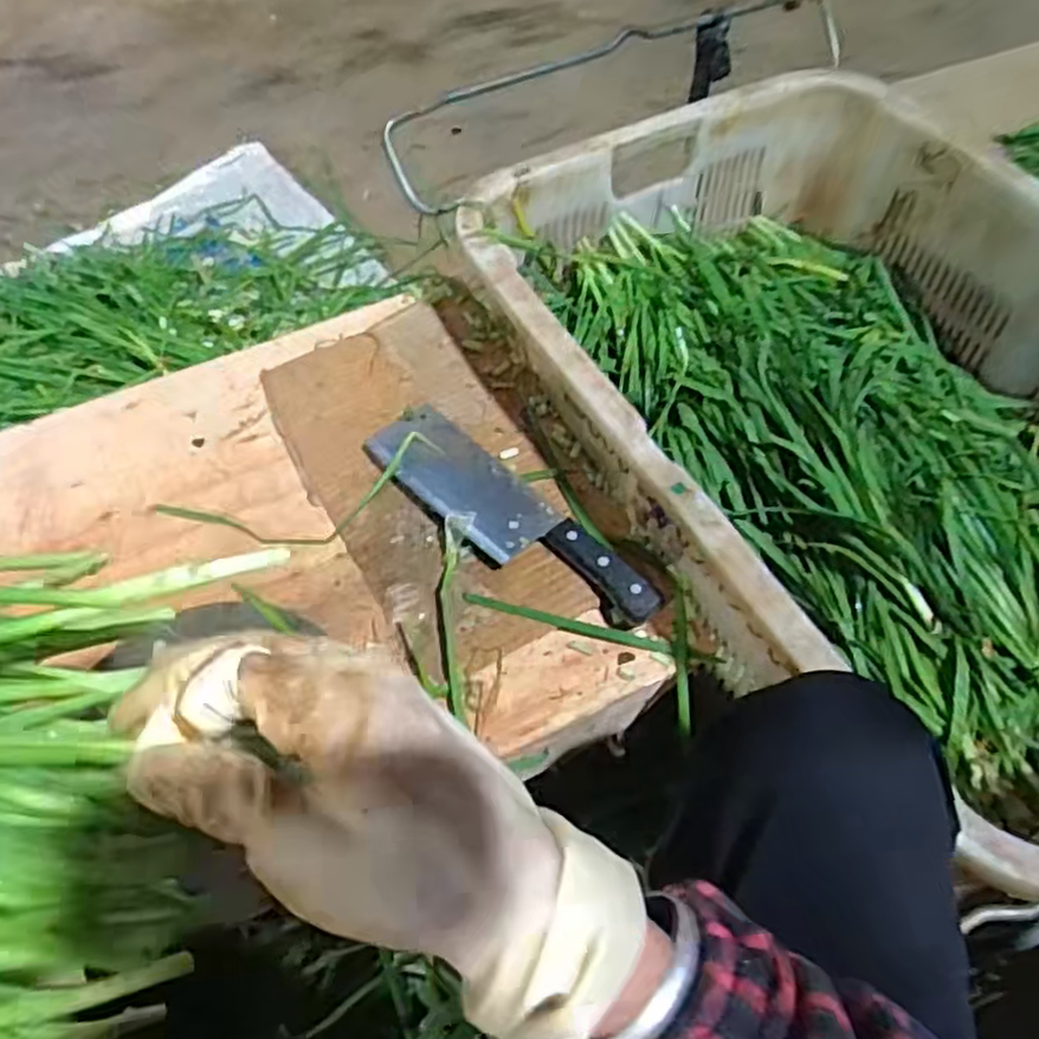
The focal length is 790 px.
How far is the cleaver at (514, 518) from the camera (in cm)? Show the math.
Endpoints: (384, 426), (638, 626)
Real span ~ 25.1 cm
Span in pixels = sqrt((638 - 384)**2 + (626 - 426)**2) = 323 px
Depth = focal length * real span / span in pixels = 790 * 25.1 / 323 = 61.4 cm
